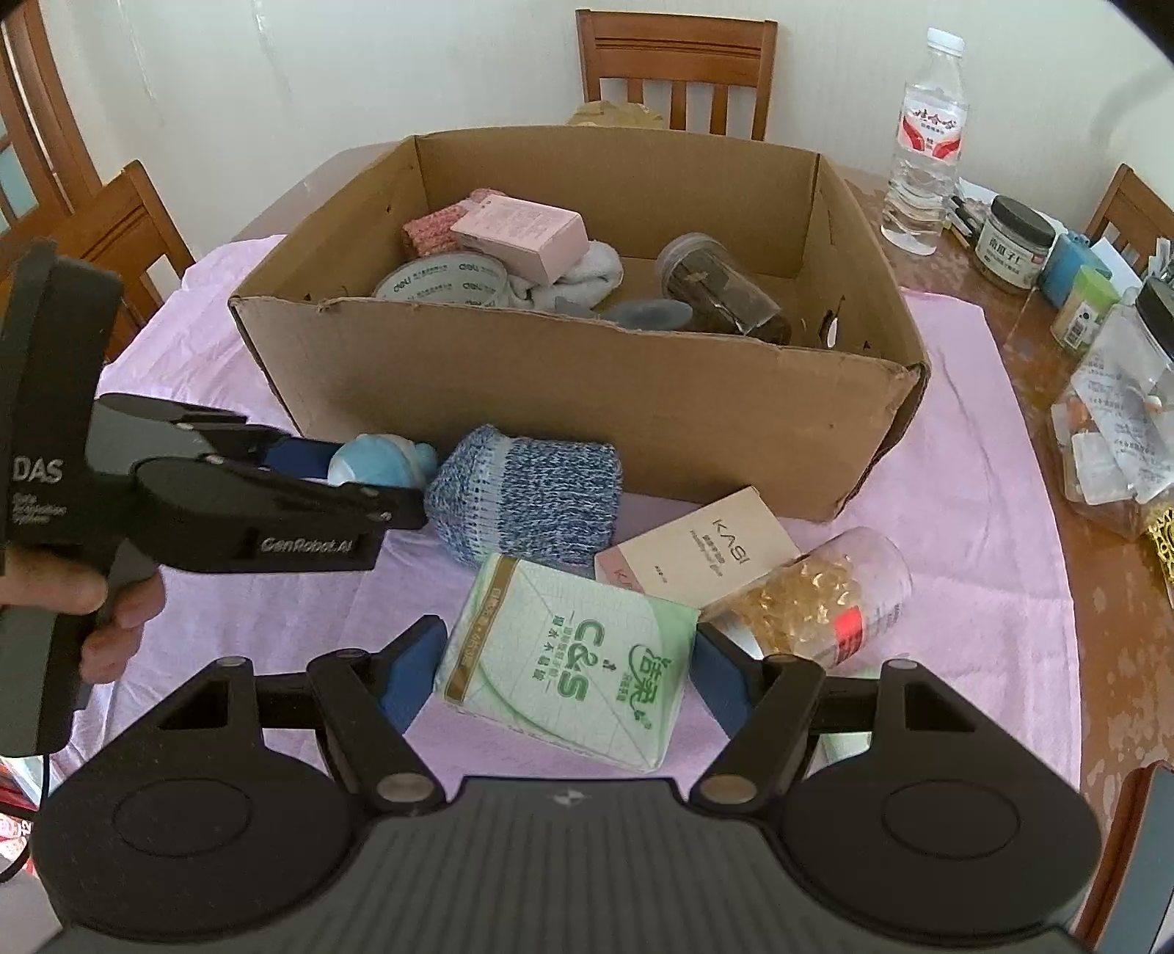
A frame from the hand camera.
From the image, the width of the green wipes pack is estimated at 0.058 m.
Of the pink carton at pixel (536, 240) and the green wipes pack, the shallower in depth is the green wipes pack.
